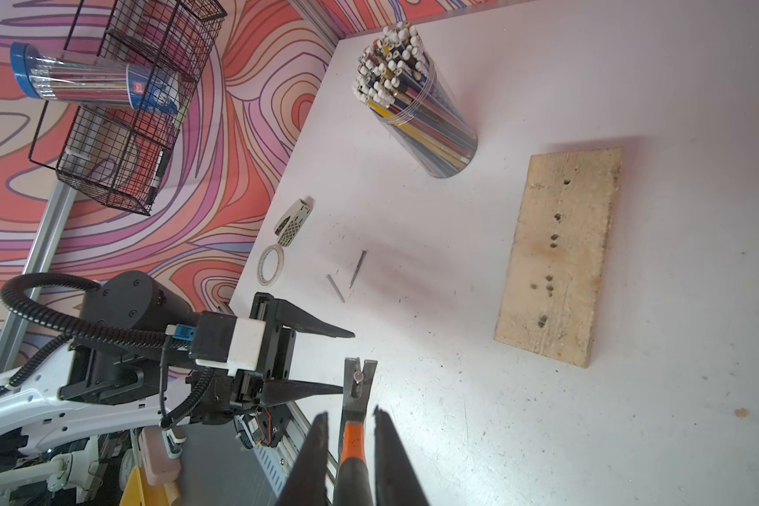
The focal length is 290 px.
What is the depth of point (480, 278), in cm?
37.8
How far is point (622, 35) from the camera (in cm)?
34.0
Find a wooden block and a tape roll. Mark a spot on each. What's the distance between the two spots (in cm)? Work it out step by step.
Wooden block: at (553, 280), depth ≈ 29.5 cm
Tape roll: at (265, 282), depth ≈ 69.7 cm
Gap in the image plane ≈ 41.4 cm
Depth gap = 69.7 - 29.5 = 40.2 cm
Straight-line distance = sqrt(gap in the image plane^2 + depth gap^2) = sqrt(41.4^2 + 40.2^2) = 57.7 cm
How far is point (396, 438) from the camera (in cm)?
7.5
